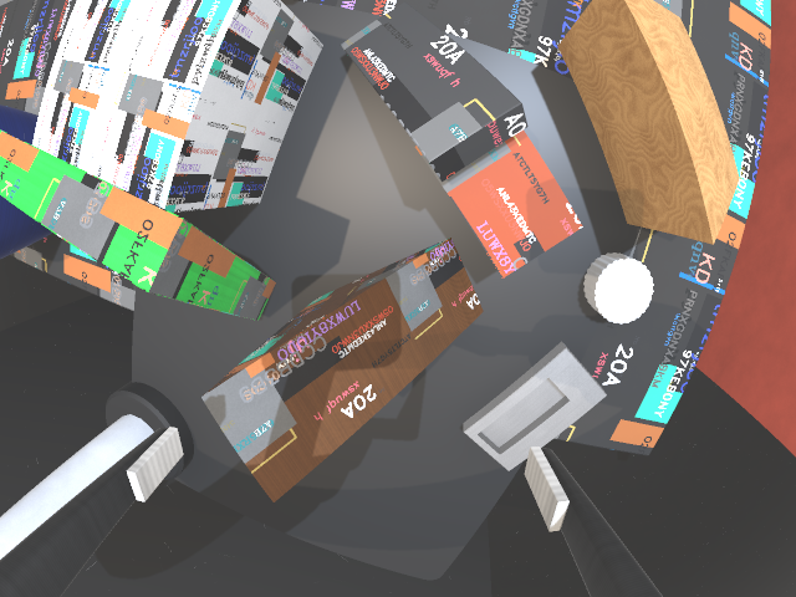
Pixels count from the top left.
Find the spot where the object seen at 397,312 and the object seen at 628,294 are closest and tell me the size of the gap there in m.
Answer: 0.062 m
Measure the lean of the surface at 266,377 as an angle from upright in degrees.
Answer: 35°
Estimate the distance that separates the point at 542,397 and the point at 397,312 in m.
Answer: 0.119 m
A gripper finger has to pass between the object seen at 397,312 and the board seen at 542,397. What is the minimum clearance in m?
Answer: 0.048 m
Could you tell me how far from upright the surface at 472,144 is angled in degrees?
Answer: 32°
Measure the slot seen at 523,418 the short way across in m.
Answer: 0.023 m
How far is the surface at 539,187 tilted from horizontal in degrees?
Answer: 0°
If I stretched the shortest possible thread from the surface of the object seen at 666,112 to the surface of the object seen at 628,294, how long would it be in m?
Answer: 0.018 m
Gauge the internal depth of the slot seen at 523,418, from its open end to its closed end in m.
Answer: 0.008 m
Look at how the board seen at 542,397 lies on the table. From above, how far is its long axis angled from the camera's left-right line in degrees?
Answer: 46°
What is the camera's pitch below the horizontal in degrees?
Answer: 73°
